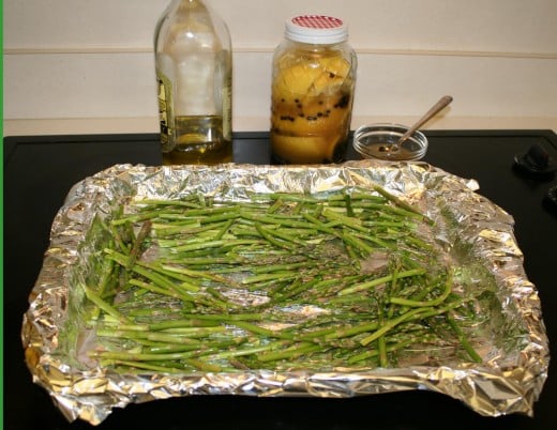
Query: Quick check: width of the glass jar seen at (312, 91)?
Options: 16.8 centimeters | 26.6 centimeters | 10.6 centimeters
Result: 10.6 centimeters
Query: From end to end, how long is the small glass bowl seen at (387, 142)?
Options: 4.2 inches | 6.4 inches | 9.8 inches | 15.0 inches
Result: 4.2 inches
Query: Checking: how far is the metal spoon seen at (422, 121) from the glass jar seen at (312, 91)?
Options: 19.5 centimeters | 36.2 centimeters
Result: 19.5 centimeters
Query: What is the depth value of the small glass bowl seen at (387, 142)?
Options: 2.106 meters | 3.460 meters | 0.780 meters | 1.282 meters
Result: 1.282 meters
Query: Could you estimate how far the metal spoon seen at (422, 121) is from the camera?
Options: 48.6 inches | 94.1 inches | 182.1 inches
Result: 48.6 inches
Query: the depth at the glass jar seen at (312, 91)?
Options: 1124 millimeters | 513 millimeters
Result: 1124 millimeters
